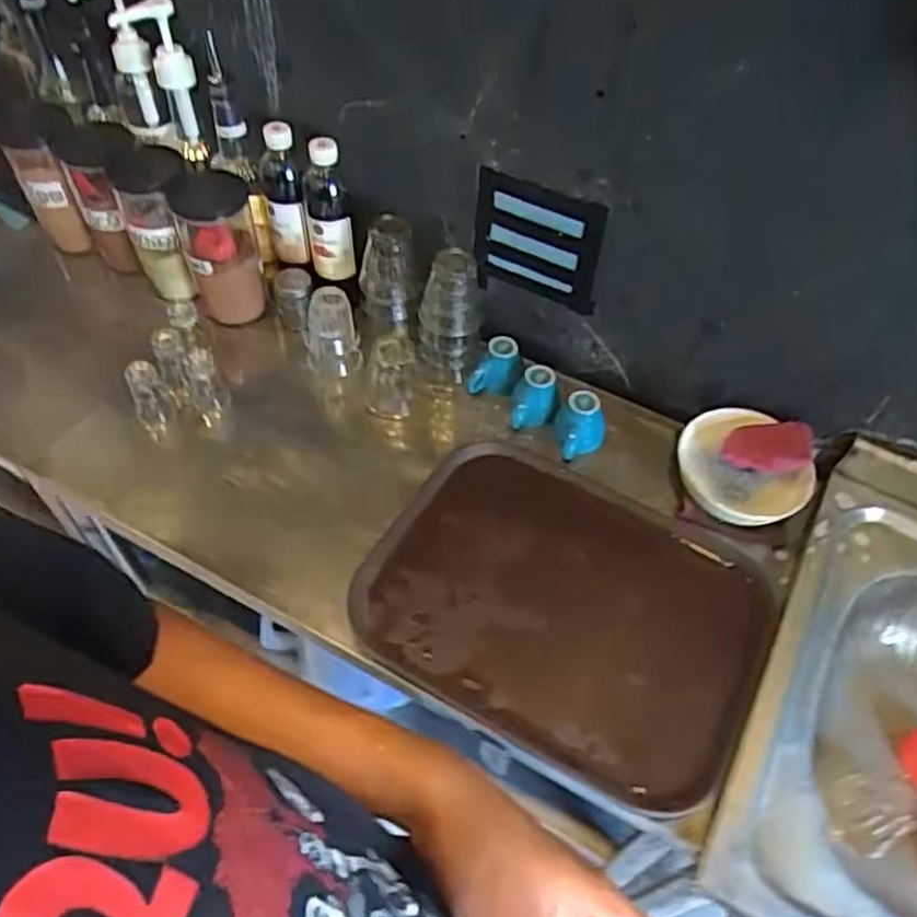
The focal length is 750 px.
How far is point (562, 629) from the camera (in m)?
0.776
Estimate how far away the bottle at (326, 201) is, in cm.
94.5
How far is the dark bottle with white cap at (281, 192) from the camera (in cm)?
95.1
